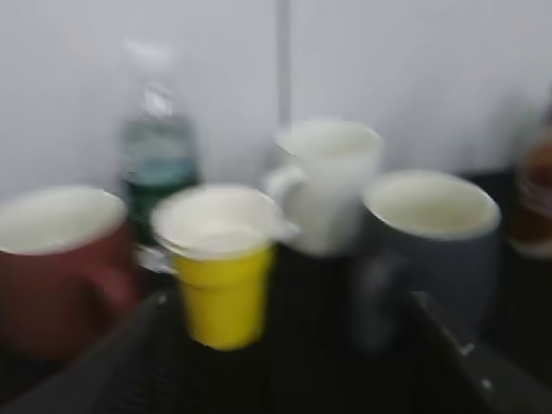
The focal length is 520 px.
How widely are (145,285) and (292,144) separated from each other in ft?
0.539

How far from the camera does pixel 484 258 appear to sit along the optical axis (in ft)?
0.978

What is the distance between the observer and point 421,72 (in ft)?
1.578

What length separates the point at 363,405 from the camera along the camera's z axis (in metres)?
0.279

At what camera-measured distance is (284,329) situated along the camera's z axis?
13.07 inches

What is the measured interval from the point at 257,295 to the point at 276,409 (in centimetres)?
6.8

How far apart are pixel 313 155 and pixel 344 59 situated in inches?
3.64

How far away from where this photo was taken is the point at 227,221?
343mm

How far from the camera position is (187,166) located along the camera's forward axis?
15.20 inches

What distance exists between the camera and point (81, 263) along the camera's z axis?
11.34 inches

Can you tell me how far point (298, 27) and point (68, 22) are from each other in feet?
0.596

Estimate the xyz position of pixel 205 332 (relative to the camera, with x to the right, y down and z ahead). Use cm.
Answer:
(-4.2, 7.5, 31.7)

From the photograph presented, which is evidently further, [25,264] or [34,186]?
[34,186]

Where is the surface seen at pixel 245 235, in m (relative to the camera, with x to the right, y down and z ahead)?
(-0.019, 0.017, 0.322)

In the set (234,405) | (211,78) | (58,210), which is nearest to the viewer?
(234,405)

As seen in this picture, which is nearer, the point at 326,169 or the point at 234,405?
the point at 234,405

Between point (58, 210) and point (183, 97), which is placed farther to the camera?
point (183, 97)

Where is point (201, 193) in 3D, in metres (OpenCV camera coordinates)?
(-0.049, -0.009, 0.347)

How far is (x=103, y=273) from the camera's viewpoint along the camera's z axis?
11.36 inches

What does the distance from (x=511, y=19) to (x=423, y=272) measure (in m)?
0.308

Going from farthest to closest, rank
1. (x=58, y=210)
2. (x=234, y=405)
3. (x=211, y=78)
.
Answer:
1. (x=211, y=78)
2. (x=58, y=210)
3. (x=234, y=405)

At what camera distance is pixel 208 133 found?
467mm

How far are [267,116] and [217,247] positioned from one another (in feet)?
0.662
